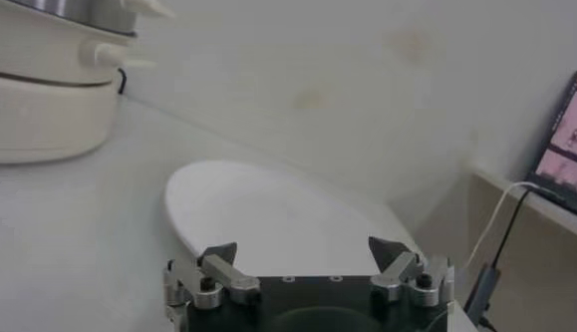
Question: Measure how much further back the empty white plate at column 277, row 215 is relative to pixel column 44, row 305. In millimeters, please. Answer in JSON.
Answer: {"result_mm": 239}

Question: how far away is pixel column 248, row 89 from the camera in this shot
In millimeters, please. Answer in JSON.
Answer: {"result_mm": 676}

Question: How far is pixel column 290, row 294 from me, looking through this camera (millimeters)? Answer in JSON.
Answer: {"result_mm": 150}

